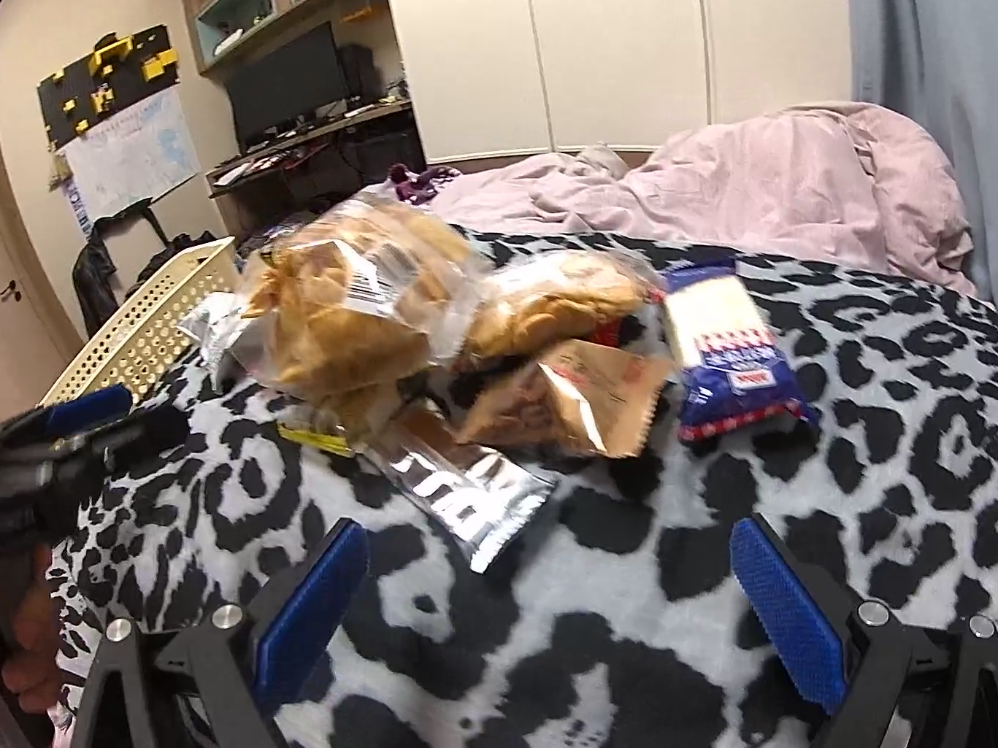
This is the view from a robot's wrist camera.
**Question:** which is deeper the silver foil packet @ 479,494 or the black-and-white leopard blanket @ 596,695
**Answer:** The silver foil packet

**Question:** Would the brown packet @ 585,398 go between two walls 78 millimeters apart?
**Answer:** Yes

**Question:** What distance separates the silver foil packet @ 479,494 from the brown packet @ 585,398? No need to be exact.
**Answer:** 50 millimeters

